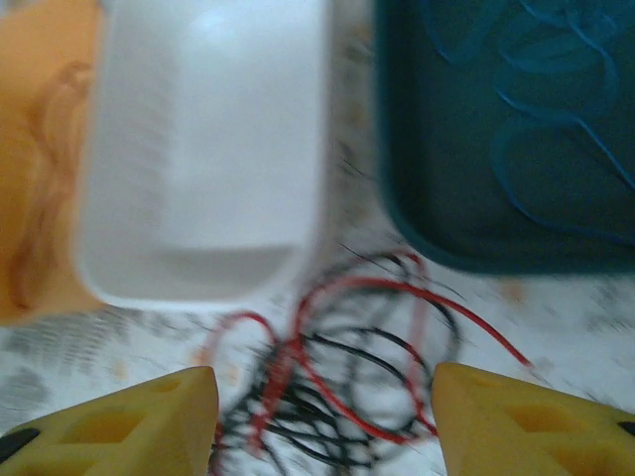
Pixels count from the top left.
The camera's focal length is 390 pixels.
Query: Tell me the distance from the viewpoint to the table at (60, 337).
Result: around 0.313 meters
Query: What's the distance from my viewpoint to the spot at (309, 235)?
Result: around 0.178 meters
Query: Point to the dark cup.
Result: not in the image
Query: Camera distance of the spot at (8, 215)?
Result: around 0.334 meters
